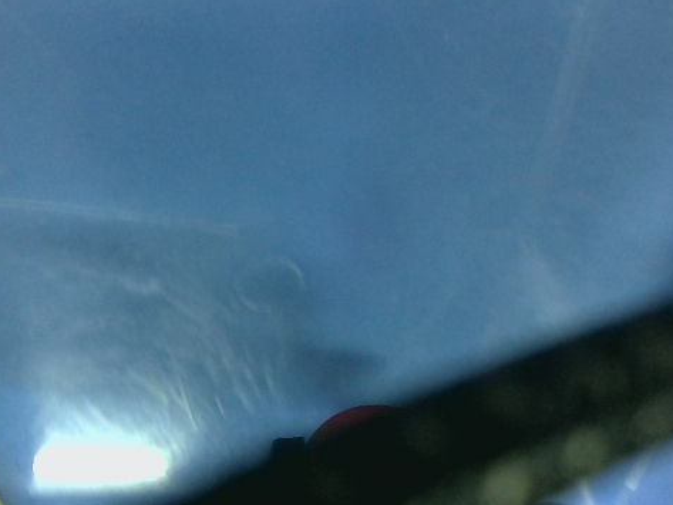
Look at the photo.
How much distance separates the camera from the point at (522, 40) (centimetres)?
13.1
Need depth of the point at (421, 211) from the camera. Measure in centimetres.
15.5
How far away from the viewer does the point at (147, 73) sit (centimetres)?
13.1
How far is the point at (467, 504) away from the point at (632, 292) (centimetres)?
10.2
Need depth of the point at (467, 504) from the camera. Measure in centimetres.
9.4
